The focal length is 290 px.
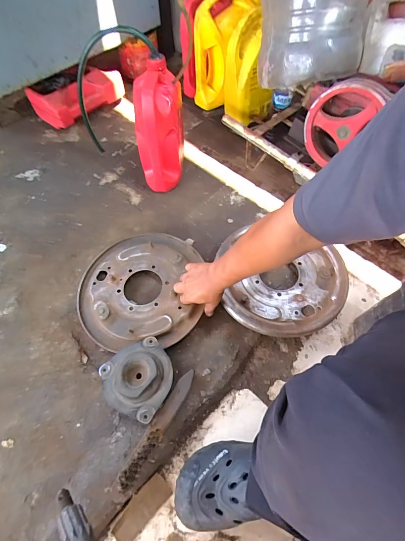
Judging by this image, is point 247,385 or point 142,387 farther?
point 247,385

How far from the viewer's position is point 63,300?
2.253ft

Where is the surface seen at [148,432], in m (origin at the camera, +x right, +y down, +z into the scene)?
(-0.097, 0.289, 0.524)

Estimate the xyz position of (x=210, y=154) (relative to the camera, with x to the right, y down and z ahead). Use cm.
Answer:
(2.7, -36.9, 93.4)

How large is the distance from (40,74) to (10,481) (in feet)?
3.156

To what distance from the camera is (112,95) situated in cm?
98.2

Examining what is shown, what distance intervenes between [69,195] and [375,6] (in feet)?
2.712

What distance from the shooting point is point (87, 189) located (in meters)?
0.848

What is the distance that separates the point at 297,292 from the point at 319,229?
13.78 inches

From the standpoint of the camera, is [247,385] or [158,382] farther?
[247,385]

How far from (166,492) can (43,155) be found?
0.940 m

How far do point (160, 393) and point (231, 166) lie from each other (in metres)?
0.680

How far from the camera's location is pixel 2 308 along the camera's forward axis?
2.181 ft

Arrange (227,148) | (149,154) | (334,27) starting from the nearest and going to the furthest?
(334,27) → (149,154) → (227,148)

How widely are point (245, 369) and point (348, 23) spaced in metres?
0.714

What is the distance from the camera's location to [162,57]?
2.237ft

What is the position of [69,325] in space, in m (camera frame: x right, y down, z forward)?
(-0.298, 0.123, 0.656)

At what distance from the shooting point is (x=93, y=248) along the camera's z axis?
75.6 centimetres

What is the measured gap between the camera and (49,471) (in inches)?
20.17

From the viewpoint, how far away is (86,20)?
76.6cm

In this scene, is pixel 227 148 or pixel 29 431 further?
pixel 227 148

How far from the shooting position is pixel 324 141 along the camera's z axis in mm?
757

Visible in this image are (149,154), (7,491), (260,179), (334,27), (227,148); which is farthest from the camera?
(227,148)
